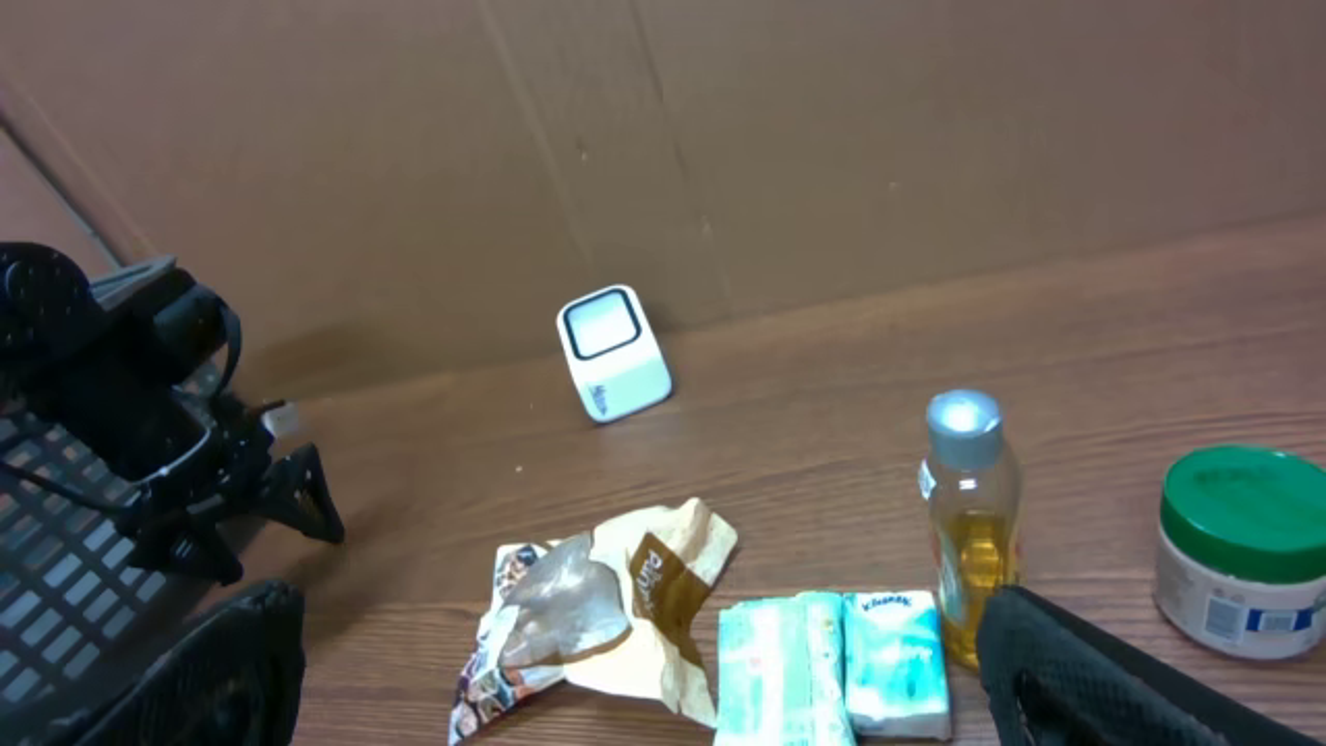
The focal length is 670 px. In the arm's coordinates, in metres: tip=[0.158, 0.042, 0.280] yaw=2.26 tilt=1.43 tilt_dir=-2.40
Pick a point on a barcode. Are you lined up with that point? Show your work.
Barcode: at (1223, 612)
Going straight down, the gripper lands: below the picture
Offset right in the picture ~ 0.194 m
Offset up in the picture ~ 0.141 m
Picture right, in the arm's axes = (cos(yaw), sin(yaw)) = (cos(2.26), sin(2.26)) = (-0.636, 0.772)
Picture up, in the arm's axes = (-sin(yaw), cos(yaw)) = (-0.772, -0.636)
Move = offset right * picture right + offset up * picture up = 0.194 * (-0.636, 0.772) + 0.141 * (-0.772, -0.636) = (-0.232, 0.060) m
Target = tip + move = (0.158, 0.042) + (-0.232, 0.060) = (-0.074, 0.102) m
Length of the move = sqrt((-0.232)**2 + 0.060**2) = 0.240 m
Lined up (within 0.02 m)? 0.240 >= 0.02, so no
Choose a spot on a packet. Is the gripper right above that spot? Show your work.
Packet: at (891, 624)
Going straight down, the gripper lands: below the picture
Offset right in the picture ~ 0.048 m
Offset up in the picture ~ 0.176 m
Picture right, in the arm's axes = (cos(yaw), sin(yaw)) = (cos(2.26), sin(2.26)) = (-0.636, 0.772)
Picture up, in the arm's axes = (-sin(yaw), cos(yaw)) = (-0.772, -0.636)
Move = offset right * picture right + offset up * picture up = 0.048 * (-0.636, 0.772) + 0.176 * (-0.772, -0.636) = (-0.166, -0.075) m
Target = tip + move = (0.158, 0.042) + (-0.166, -0.075) = (-0.008, -0.033) m
Length of the move = sqrt((-0.166)**2 + (-0.075)**2) = 0.182 m
Lined up (within 0.02 m)? 0.182 >= 0.02, so no
